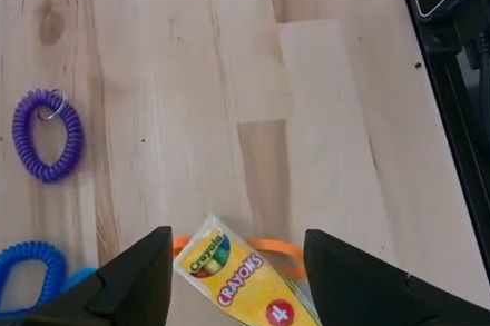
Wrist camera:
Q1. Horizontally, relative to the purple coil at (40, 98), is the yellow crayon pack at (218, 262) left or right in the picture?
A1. right

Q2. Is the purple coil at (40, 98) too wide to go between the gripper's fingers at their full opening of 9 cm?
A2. No

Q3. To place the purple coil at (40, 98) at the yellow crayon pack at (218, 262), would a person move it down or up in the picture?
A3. down

